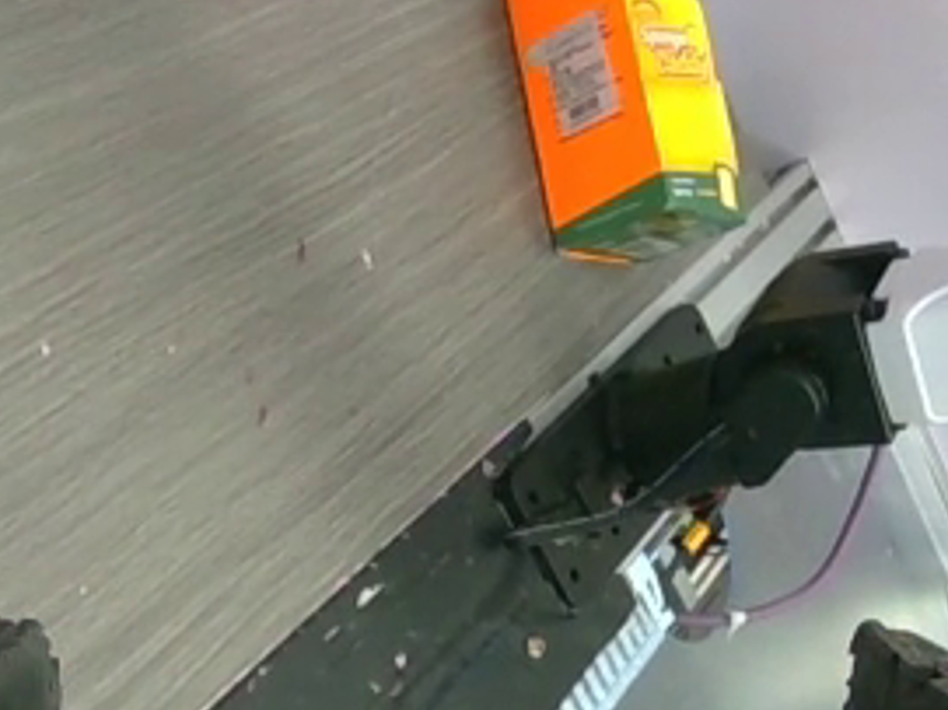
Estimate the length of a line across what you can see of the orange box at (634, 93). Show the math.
Actual span ≈ 9.1 cm
Opposite edges: (531, 114), (716, 77)
Span in pixels = sqrt((716 - 531)^2 + (114 - 77)^2) = 189 px
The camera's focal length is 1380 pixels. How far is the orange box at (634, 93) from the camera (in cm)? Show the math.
Distance from the camera = focal length * actual span / span in pixels = 1380 * 9.1 / 189 = 66.4 cm
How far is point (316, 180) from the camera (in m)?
0.545
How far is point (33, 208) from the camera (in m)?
0.445
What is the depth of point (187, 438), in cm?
47.2
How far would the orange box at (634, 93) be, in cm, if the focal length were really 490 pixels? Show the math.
Distance from the camera = focal length * actual span / span in pixels = 490 * 9.1 / 189 = 23.6 cm
